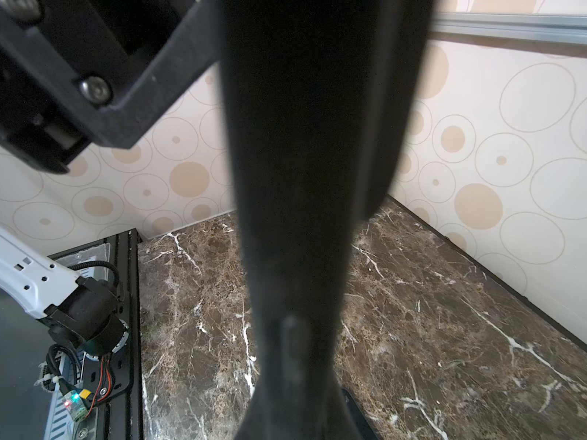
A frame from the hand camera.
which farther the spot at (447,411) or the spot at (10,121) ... the spot at (447,411)
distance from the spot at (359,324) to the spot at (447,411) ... 17.1cm
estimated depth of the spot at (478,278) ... 53.9cm
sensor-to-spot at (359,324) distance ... 47.7cm
